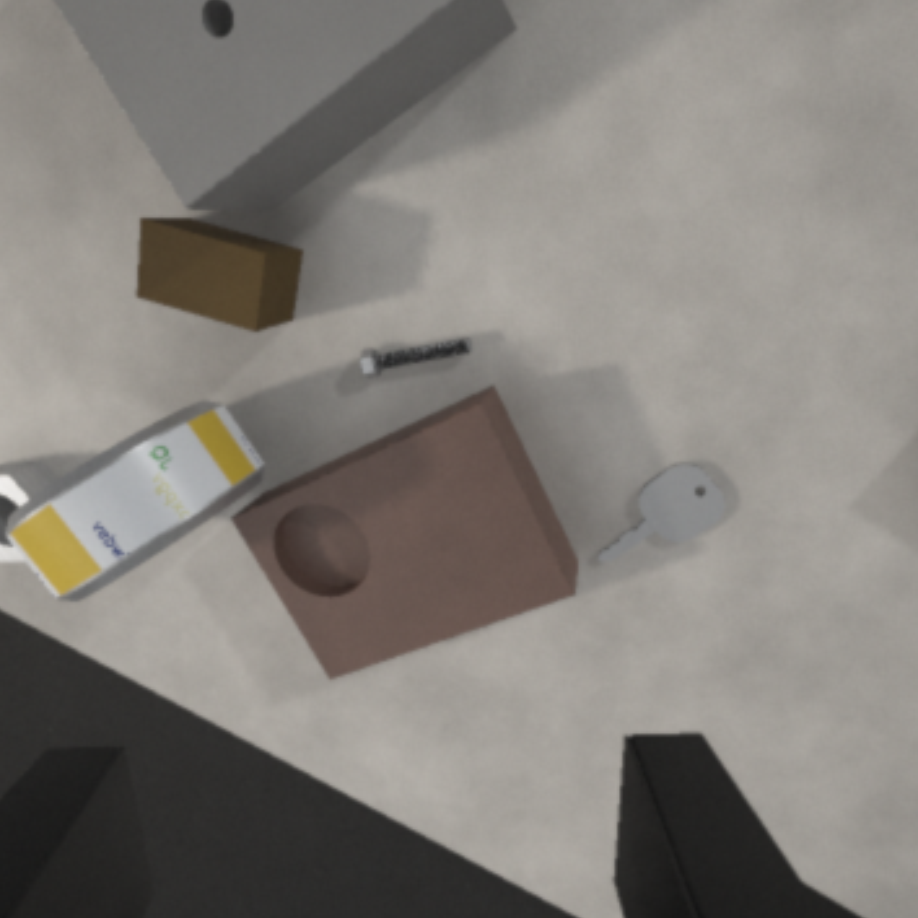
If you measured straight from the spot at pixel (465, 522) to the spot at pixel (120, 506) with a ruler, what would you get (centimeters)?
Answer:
about 11 cm
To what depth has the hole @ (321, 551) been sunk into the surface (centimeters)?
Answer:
about 1 cm
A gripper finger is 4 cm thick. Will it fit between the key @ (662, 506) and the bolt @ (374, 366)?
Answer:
yes
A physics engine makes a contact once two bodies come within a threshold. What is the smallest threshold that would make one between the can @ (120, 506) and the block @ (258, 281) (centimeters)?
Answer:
about 3 cm
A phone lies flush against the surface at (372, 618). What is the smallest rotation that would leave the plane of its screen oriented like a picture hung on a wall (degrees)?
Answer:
about 90 degrees
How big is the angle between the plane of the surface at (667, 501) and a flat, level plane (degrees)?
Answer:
about 0 degrees
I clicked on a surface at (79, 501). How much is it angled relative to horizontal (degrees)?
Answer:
about 18 degrees
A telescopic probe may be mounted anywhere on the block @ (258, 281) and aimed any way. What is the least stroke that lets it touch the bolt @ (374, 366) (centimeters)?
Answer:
about 3 cm
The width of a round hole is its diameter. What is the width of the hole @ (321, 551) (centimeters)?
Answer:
about 4 cm
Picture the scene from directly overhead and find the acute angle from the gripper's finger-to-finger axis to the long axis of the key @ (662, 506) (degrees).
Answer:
about 42 degrees
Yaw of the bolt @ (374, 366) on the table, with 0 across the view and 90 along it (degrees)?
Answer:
about 12 degrees
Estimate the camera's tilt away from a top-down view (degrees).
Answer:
about 21 degrees
